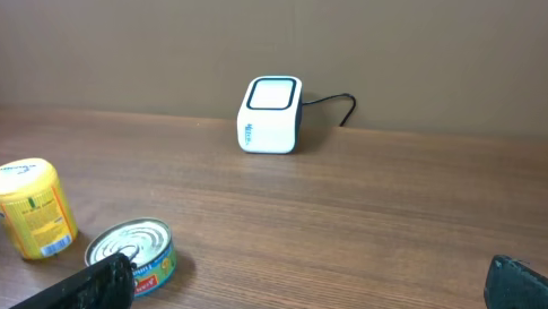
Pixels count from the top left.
The left/right displacement of the tin can at <138, 239> relative to the tool tip is 16.1 cm to the left.
In the left-right direction, the yellow can at <23, 187> is displaced from the claw by 26.7 cm to the left.
The forward offset of the tin can at <138, 239> from the gripper's fingertips along the approach axis is 19.7 cm.
The remaining forward travel before the fingers are even with the yellow can at <23, 187> is 21.3 cm.
